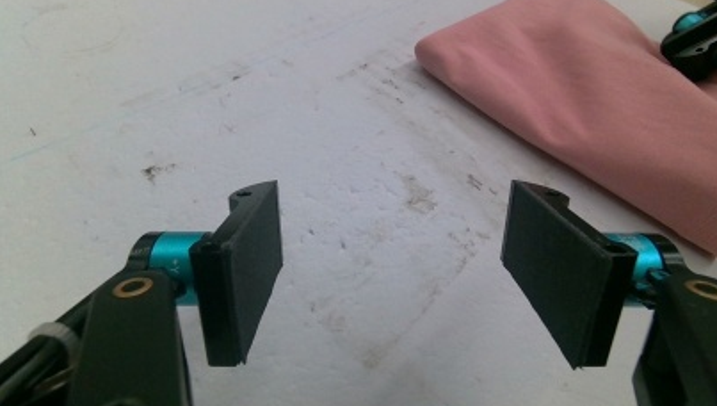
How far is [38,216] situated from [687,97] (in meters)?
0.30

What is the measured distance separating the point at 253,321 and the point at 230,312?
0.037 ft

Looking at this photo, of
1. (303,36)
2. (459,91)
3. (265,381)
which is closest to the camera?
(265,381)

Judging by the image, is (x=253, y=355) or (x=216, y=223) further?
(x=216, y=223)

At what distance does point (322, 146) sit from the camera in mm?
189

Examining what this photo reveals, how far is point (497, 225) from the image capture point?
6.83 inches

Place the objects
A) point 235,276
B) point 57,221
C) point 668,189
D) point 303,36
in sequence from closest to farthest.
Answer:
point 235,276
point 57,221
point 668,189
point 303,36

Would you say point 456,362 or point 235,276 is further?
point 456,362

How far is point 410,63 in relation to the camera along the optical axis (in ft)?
0.81

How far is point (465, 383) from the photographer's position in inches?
5.05

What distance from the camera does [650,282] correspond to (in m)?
0.07

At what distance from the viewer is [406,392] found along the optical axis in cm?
12.4

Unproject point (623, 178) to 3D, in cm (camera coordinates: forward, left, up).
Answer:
(18.6, -12.9, 1.2)

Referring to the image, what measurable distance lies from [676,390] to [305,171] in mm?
145

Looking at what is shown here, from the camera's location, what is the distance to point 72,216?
0.484ft

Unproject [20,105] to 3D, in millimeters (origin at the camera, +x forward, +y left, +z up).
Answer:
(180, 158, 45)

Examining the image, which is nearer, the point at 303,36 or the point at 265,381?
the point at 265,381

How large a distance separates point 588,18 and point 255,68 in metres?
0.21

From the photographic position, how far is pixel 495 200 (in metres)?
0.18

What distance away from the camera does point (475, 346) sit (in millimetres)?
137

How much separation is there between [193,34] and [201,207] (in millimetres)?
135

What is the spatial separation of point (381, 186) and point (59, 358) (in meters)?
0.14

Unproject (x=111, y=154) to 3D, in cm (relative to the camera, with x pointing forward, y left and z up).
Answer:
(16.9, 10.9, 2.1)
